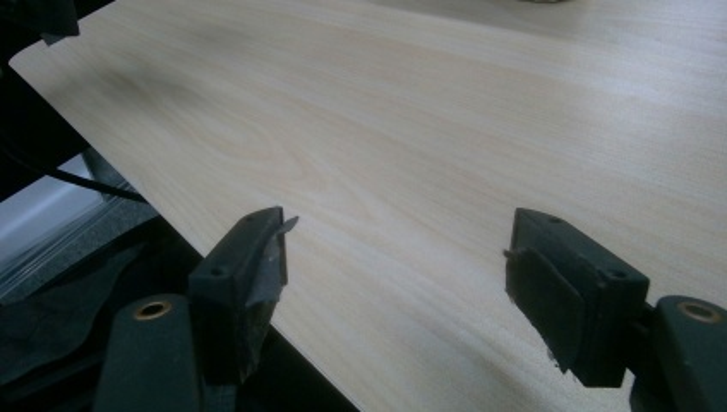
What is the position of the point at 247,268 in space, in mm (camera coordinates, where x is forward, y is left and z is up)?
(72, 22, -12)

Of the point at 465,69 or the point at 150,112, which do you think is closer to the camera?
the point at 465,69

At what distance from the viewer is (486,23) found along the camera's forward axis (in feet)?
0.829

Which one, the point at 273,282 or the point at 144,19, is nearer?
the point at 273,282

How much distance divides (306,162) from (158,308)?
14.5cm

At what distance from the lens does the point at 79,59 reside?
36.3cm

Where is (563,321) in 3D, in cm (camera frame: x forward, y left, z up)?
(7.6, -4.1, -2.4)

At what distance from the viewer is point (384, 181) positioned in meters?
0.186

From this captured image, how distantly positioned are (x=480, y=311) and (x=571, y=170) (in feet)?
0.262

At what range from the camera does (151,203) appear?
0.213m

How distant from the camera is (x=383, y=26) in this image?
0.914 ft

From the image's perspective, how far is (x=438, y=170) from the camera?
0.602 ft

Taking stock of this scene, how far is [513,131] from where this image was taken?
0.620 ft

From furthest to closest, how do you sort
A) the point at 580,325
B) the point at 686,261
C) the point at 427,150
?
the point at 427,150 → the point at 686,261 → the point at 580,325

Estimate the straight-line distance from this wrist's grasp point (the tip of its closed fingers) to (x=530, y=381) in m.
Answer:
0.070

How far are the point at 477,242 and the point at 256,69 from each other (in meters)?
0.213

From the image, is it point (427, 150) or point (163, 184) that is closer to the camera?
point (427, 150)

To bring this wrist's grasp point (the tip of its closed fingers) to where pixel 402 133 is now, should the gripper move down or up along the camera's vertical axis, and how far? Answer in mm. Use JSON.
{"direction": "up", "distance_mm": 46}

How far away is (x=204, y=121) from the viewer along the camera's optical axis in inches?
9.96

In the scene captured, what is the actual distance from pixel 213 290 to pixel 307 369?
9.8 centimetres

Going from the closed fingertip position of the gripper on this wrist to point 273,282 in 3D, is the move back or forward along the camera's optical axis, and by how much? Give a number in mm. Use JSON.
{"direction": "back", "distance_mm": 22}

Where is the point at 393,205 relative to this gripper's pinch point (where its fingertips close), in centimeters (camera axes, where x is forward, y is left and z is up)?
(6.4, -0.6, 0.7)

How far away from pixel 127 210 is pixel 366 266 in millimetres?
1075

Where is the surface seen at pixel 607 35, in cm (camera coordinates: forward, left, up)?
(21.8, -14.5, 10.1)

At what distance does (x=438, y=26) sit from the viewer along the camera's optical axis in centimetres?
26.3

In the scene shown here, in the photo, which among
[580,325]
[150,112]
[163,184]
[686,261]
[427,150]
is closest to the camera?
[580,325]

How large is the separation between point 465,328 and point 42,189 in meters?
1.206
